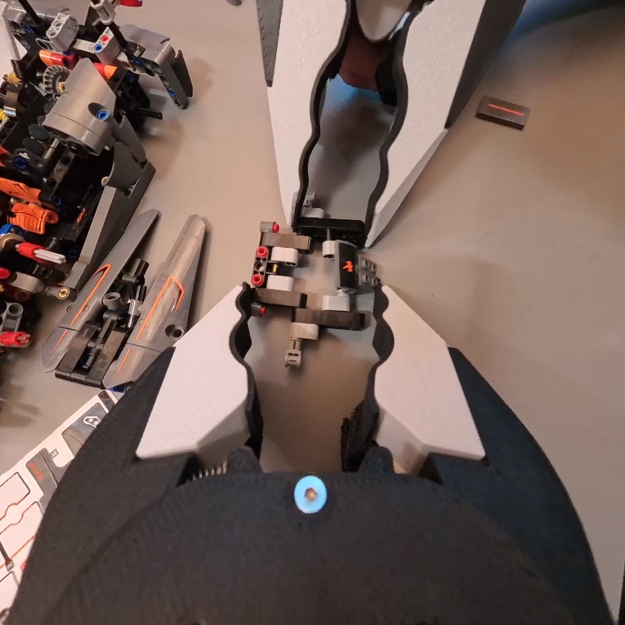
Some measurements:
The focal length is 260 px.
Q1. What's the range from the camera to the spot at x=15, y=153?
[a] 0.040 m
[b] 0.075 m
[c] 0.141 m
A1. [c] 0.141 m

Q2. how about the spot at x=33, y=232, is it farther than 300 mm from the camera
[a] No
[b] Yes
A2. [a] No

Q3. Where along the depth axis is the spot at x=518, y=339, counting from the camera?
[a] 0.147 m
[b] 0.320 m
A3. [a] 0.147 m

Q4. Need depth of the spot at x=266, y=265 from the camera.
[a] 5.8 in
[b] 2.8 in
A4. [a] 5.8 in

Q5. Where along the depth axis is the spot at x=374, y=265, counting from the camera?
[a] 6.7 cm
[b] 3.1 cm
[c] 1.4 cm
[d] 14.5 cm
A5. [d] 14.5 cm

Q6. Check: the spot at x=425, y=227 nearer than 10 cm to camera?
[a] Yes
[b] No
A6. [b] No

